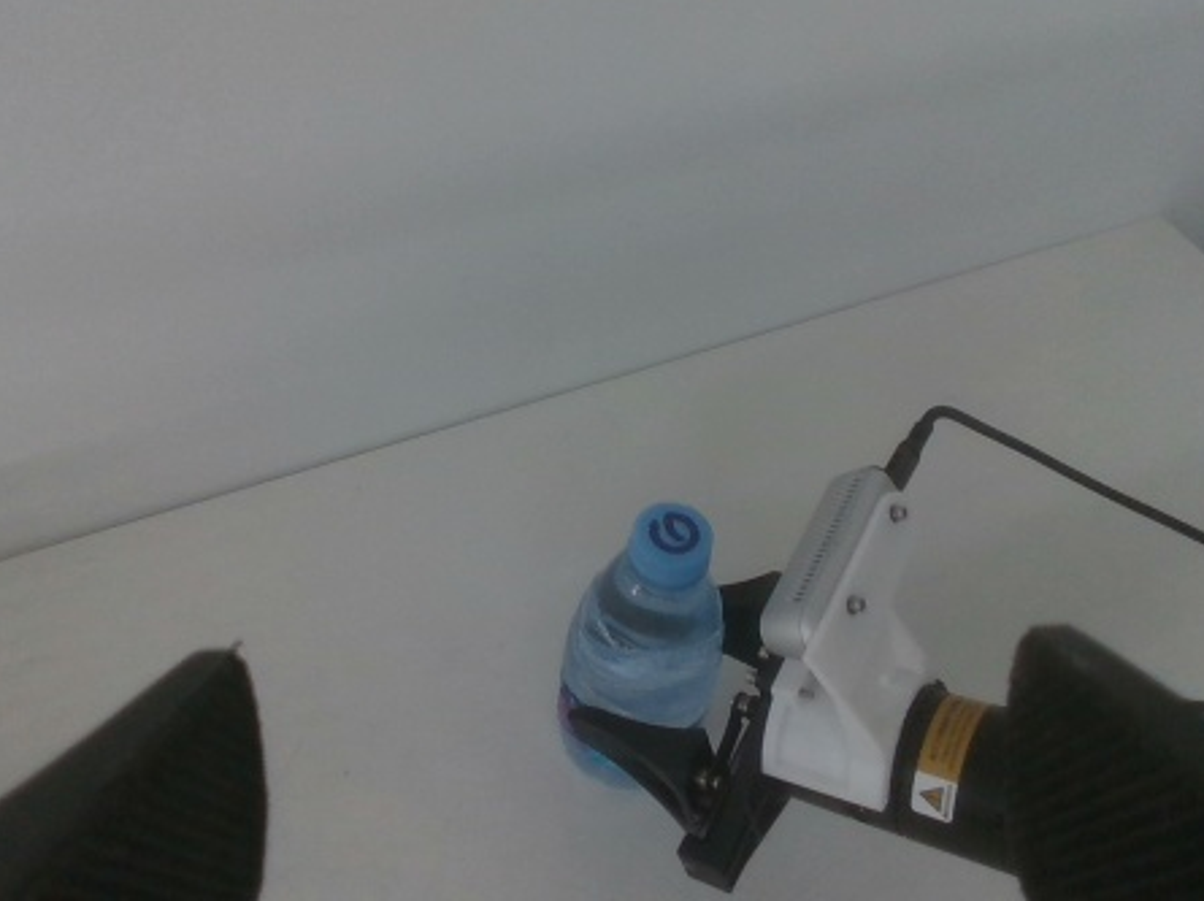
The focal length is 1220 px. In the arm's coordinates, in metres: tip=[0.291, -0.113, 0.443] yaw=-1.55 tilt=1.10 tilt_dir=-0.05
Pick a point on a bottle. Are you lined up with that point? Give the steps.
Bottle: pixel (647, 645)
Going straight down, the gripper lands: below the image
Offset right in the image ≈ 0.056 m
Offset up in the image ≈ 0.194 m
Image right, in the arm's axes = (cos(yaw), sin(yaw)) = (cos(-1.55), sin(-1.55)) = (0.021, -1.000)
Image up, in the arm's axes = (-sin(yaw), cos(yaw)) = (1.000, 0.021)
Move = offset right · image right + offset up · image up = 0.056 · (0.021, -1.000) + 0.194 · (1.000, 0.021) = (0.195, -0.052) m
Target = tip + move = (0.291, -0.113) + (0.195, -0.052) = (0.486, -0.165) m
Distance to move = √(0.195² + (-0.052)²) = 0.202 m
Lined up (within 0.02 m)? 0.202 ≥ 0.02, so no
